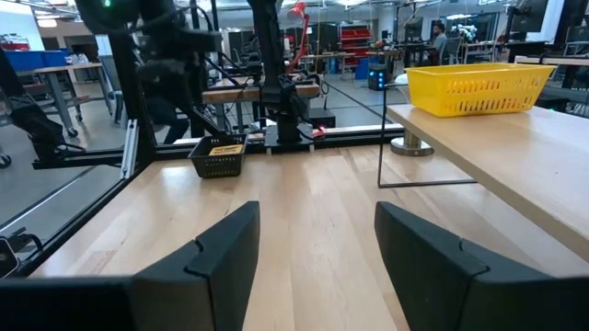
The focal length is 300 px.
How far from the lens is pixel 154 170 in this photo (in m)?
0.689

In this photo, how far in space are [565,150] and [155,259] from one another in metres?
0.452

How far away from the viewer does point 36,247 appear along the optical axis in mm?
416

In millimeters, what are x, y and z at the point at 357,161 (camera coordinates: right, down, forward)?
(141, -4, 659)

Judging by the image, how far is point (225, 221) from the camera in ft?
0.282

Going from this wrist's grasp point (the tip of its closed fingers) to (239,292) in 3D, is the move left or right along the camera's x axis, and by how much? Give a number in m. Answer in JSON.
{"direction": "left", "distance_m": 0.025}

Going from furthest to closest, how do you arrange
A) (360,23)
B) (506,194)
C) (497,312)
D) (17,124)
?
(360,23) → (17,124) → (506,194) → (497,312)

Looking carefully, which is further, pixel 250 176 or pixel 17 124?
pixel 17 124

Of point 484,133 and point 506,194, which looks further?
point 484,133

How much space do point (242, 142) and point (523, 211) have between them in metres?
0.626

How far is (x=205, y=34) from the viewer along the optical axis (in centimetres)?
48.1

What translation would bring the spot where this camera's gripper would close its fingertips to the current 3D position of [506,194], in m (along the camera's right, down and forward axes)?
(0.131, 0.002, 0.088)

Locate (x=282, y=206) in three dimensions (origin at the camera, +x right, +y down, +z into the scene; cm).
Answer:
(-1.9, 7.1, 49.5)

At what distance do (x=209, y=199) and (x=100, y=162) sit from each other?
40.7 cm

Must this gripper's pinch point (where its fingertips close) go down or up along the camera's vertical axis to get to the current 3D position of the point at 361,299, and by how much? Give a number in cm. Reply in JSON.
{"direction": "down", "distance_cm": 12.1}

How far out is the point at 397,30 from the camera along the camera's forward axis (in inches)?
188.39

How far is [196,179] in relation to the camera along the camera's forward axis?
0.620 meters

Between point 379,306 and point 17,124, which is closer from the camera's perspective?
point 379,306

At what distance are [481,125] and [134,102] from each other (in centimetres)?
69.5

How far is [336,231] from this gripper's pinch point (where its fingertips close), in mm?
325

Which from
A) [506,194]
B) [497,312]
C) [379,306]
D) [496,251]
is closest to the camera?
[497,312]

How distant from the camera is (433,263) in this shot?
7.1 cm

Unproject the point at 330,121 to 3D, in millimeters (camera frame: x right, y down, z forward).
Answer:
(322, -356, 2575)

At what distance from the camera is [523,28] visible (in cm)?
329.0

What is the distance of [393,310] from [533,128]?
244mm

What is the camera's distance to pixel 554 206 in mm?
173

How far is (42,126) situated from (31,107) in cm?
4.9
